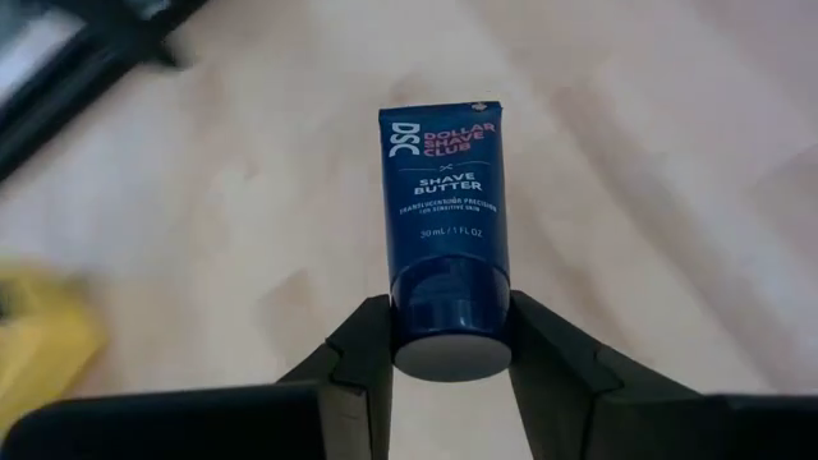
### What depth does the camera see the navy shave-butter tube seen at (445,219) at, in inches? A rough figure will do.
About 4 inches.

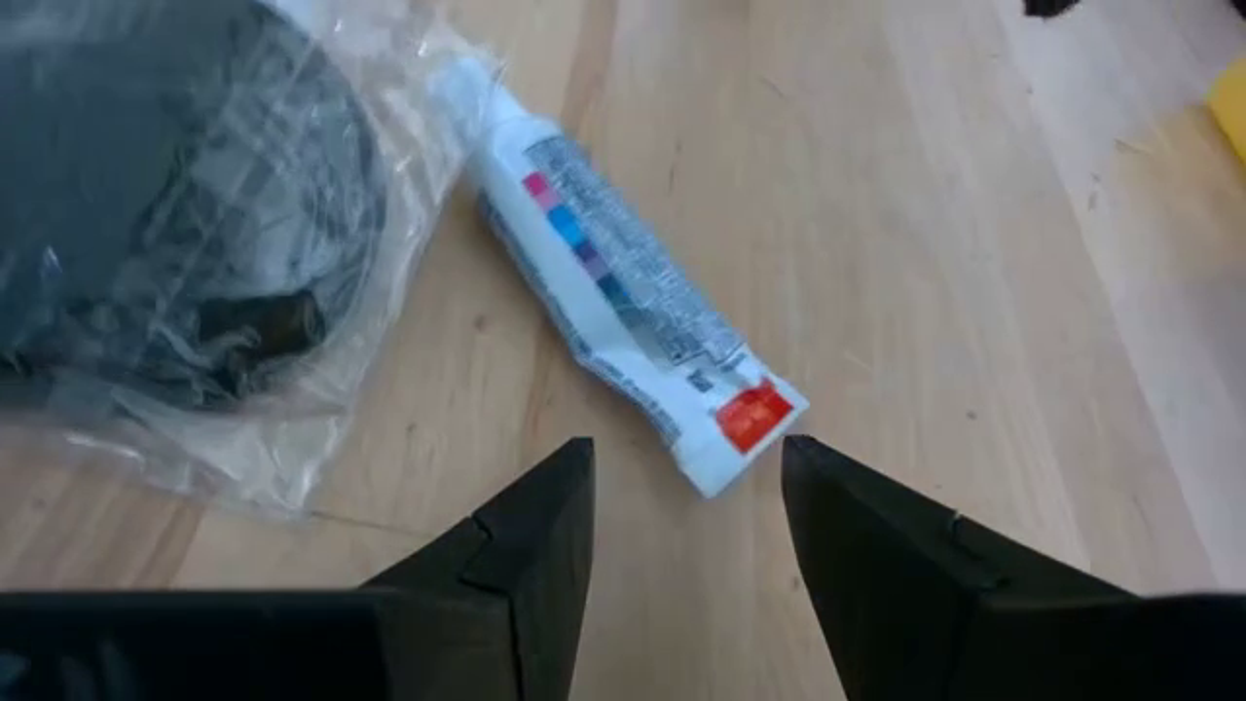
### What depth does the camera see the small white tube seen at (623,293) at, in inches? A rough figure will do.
About 5 inches.

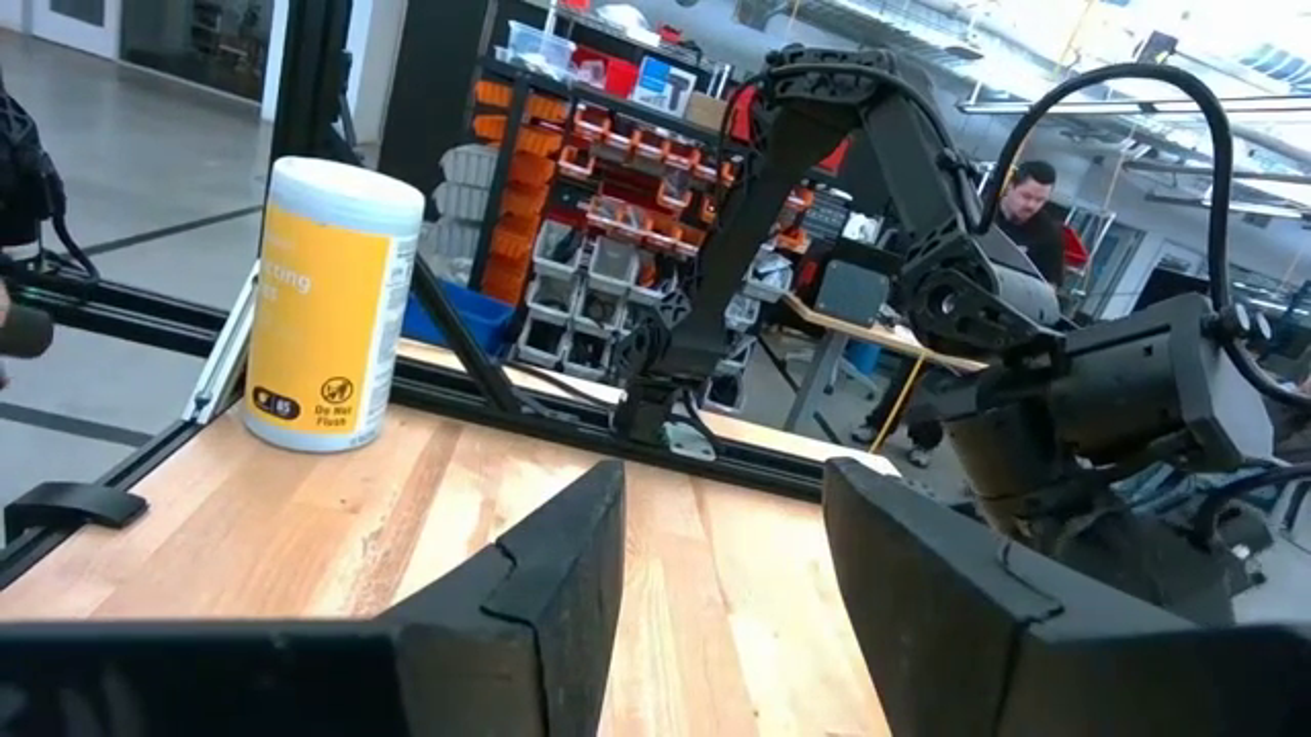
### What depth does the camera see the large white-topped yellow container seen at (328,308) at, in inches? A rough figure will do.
About 19 inches.

